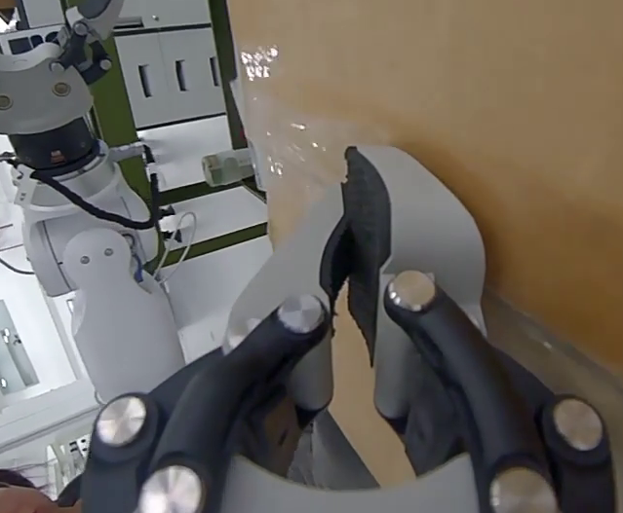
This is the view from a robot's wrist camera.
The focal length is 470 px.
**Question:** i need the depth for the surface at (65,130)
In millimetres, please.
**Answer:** 355 millimetres

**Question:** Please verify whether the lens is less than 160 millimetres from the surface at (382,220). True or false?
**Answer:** true

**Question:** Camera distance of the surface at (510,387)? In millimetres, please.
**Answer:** 71 millimetres

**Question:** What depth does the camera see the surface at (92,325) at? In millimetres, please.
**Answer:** 424 millimetres

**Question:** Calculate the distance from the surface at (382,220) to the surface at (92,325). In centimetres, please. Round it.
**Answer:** 39 centimetres

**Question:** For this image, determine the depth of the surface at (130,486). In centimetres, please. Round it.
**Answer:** 7 centimetres

